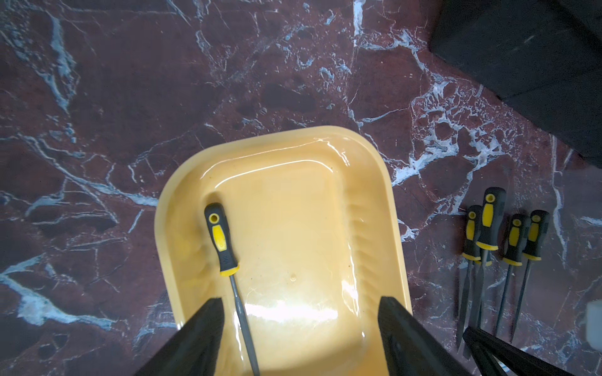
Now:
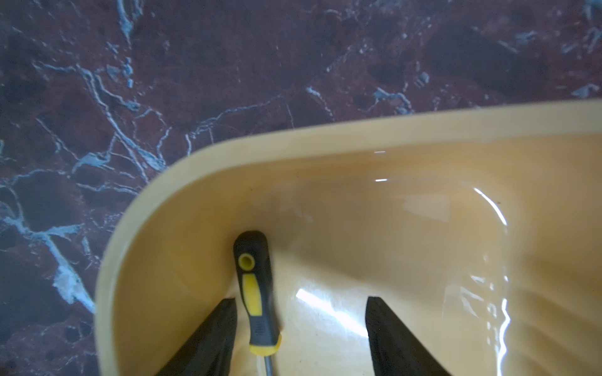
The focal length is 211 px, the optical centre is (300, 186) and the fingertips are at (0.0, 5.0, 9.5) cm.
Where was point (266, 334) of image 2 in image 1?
[230, 261]
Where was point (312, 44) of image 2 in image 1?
[201, 100]
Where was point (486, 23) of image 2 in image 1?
[284, 82]
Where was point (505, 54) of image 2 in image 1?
[296, 95]
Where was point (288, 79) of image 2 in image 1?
[192, 120]
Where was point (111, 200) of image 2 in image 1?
[70, 226]
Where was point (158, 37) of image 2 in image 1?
[92, 107]
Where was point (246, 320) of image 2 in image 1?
[216, 259]
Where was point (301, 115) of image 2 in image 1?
[205, 139]
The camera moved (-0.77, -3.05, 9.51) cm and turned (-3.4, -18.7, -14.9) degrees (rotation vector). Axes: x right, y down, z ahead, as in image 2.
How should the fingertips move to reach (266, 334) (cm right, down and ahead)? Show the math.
Same point in image 1: (230, 261)
Lens distortion: small
With the camera's turn undone = (230, 261) rotated by (3.4, 18.7, 14.9) degrees = (287, 233)
Shift in y = 233 - 334 = -101 px
Pixels from centre = 233 - 186 = 47 px
Depth = (focal length * move down - pixels from centre * move ahead) / shift = (211 * (-3.05) - 47 * 9.51) / (-101) = (-643.55 - 446.97) / (-101) = -1090.52 / (-101) = 10.8 cm
Right of the camera: about -1.7 cm
Down from the camera: about 7.1 cm
Offset = (right, down, depth) - fingertips = (-1.7, 7.1, 10.8) - (0.0, 5.0, 9.5) = (-1.7, 2.1, 1.3) cm
Between the fingers? no
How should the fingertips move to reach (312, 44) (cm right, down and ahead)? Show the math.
Same point in image 1: (201, 100)
Lens distortion: small
With the camera's turn undone = (201, 100) rotated by (3.4, 18.7, 14.9) degrees = (299, 79)
Shift in y = 79 - 44 = 35 px
Pixels from centre = 79 - 186 = -107 px
Depth = (focal length * move down - pixels from centre * move ahead) / shift = (211 * (-3.05) - (-107) * 9.51) / 35 = (-643.55 - (-1017.57)) / 35 = 374.02 / 35 = 10.7 cm
Right of the camera: about 0.6 cm
Down from the camera: about -6.8 cm
Offset = (right, down, depth) - fingertips = (0.6, -6.8, 10.7) - (0.0, 5.0, 9.5) = (0.6, -11.8, 1.2) cm
Between the fingers? no
